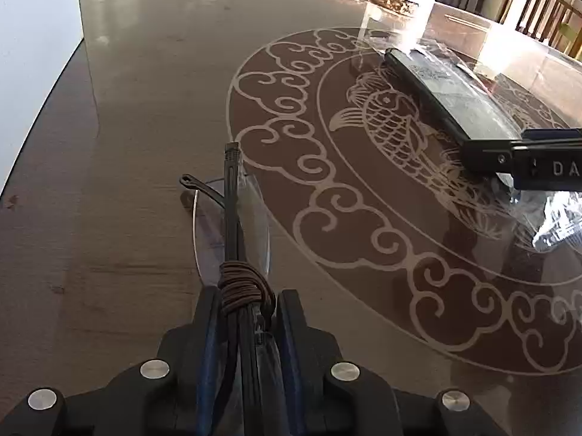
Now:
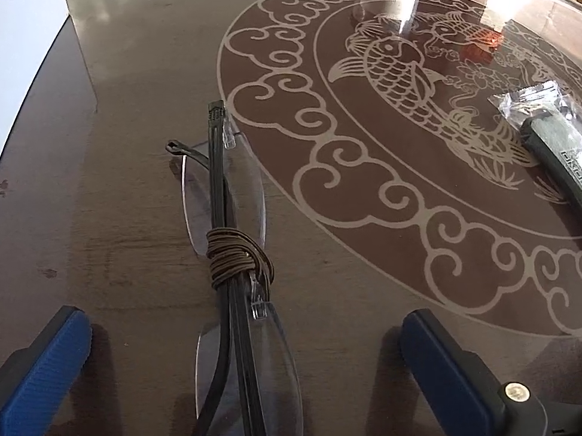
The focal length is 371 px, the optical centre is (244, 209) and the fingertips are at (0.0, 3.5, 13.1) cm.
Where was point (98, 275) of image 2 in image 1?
[104, 296]
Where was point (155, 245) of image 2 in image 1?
[161, 272]
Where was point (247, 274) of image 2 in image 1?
[254, 305]
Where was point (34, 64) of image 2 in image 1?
[49, 83]
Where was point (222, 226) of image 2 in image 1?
[234, 259]
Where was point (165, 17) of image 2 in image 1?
[177, 51]
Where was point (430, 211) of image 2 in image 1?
[417, 257]
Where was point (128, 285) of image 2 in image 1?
[134, 308]
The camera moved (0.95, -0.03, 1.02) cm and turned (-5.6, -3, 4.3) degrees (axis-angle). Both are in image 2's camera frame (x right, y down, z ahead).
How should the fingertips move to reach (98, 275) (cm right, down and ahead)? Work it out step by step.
In image 1: (104, 296)
Lens distortion: large, but it has little effect on this depth
With the camera's turn undone = (104, 296) rotated by (5.6, 3, -4.3) degrees = (133, 266)
Disparity in x = 133 - 98 = 35 px
Pixels from centre = 133 - 244 = -111 px
Depth = (focal length * move right - pixels from centre * move ahead) / disparity = (371 * 0.95 - (-111) * 1.02) / 35 = (352.45 - (-113.22)) / 35 = 465.67 / 35 = 13.3 cm
Right of the camera ~ -5.6 cm
Down from the camera ~ 2.5 cm
From the fingertips = (right, down, depth) - fingertips = (-5.6, 2.5, 13.3) - (0.0, 3.5, 13.1) = (-5.6, -1.0, 0.2) cm
Between the fingers? no
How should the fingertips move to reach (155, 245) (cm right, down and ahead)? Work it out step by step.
In image 1: (161, 272)
Lens distortion: small
With the camera's turn undone = (161, 272) rotated by (5.6, 3, -4.3) degrees = (186, 240)
Disparity in x = 186 - 155 = 31 px
Pixels from centre = 186 - 244 = -58 px
Depth = (focal length * move right - pixels from centre * move ahead) / disparity = (371 * 0.95 - (-58) * 1.02) / 31 = (352.45 - (-59.16)) / 31 = 411.61 / 31 = 13.3 cm
Right of the camera = (x - centre x) * depth / focal length = (155 - 244) * 13.3 / 371 = -3.2 cm
Down from the camera = (y - centre y) * depth / focal length = (245 - 209) * 13.3 / 371 = 1.3 cm
From the fingertips = (right, down, depth) - fingertips = (-3.2, 1.3, 13.3) - (0.0, 3.5, 13.1) = (-3.2, -2.2, 0.2) cm
Between the fingers? no
